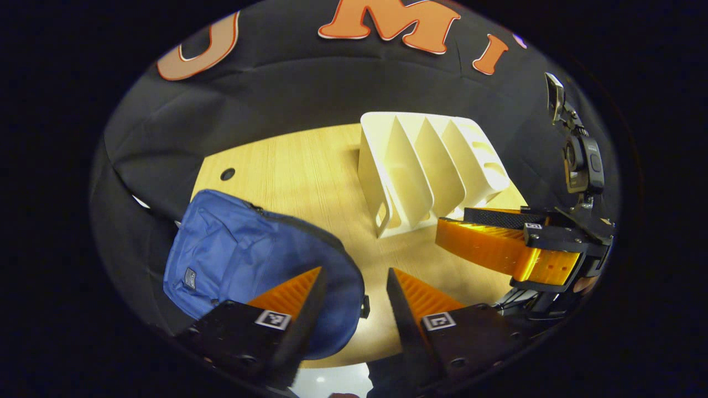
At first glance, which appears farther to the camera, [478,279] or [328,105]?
[328,105]

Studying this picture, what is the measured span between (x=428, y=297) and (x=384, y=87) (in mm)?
549

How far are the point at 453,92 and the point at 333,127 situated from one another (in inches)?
18.02

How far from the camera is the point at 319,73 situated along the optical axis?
356 millimetres

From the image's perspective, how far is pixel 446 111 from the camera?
18.90 inches

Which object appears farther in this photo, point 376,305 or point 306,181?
point 306,181

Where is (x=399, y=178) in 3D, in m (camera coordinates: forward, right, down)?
(0.437, 0.114, -0.065)

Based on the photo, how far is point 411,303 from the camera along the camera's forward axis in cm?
9.2

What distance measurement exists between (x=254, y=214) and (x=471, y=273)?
543 millimetres

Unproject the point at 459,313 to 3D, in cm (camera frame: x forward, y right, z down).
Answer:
(6.7, 5.9, 7.2)

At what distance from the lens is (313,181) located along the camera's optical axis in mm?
476

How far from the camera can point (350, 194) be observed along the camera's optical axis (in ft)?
1.520

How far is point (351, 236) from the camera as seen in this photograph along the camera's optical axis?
39.5cm

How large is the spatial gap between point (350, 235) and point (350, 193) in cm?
13.2

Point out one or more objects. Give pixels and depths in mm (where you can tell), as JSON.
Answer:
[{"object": "schoolbag", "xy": [243, 260], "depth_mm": 275}, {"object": "bookshelf", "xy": [426, 171]}, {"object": "table", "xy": [310, 166], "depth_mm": 508}]

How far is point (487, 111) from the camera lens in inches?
17.15

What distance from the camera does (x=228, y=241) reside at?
282 mm
